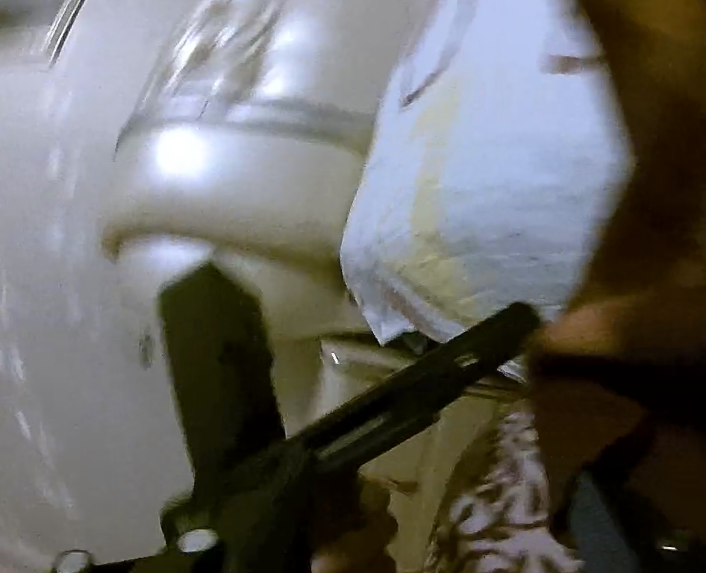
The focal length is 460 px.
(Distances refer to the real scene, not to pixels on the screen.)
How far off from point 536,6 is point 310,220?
0.601 m

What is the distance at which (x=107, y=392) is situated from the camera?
1.131m

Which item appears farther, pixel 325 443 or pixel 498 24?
pixel 498 24

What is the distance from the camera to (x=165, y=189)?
32.27 inches

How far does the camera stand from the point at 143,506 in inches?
45.07

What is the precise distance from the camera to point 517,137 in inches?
8.26

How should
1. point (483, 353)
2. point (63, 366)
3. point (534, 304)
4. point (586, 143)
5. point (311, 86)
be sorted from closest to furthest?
point (586, 143), point (483, 353), point (534, 304), point (311, 86), point (63, 366)

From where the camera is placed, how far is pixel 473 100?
29.6cm

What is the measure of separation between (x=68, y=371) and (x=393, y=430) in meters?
1.304

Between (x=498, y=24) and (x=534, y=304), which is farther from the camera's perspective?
(x=498, y=24)

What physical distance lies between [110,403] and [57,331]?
0.847 ft

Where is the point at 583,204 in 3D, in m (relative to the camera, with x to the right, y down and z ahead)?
(0.082, -0.032, 0.150)

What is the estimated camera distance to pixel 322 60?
31.21 inches

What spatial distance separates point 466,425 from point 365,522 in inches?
26.06

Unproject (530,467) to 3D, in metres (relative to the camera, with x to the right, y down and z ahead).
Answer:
(0.058, 0.060, 0.135)

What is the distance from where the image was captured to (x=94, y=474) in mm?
1134

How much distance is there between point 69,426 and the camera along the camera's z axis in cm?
112.8

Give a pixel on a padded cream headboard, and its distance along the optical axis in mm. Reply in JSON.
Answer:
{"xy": [229, 166], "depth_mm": 801}
